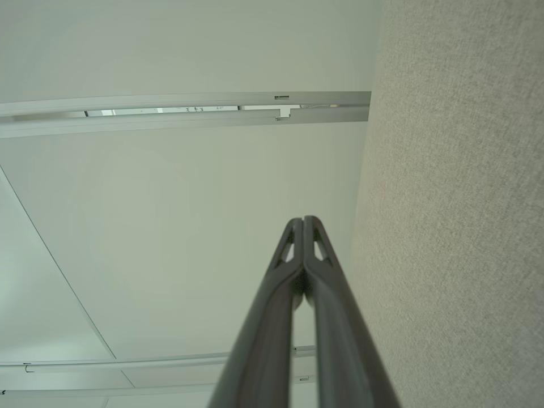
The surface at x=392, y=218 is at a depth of 29 centimetres.
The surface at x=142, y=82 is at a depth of 66 centimetres.
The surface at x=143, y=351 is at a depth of 113 centimetres.
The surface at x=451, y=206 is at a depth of 19 centimetres.
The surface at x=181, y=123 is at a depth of 70 centimetres.
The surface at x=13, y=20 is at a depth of 60 centimetres.
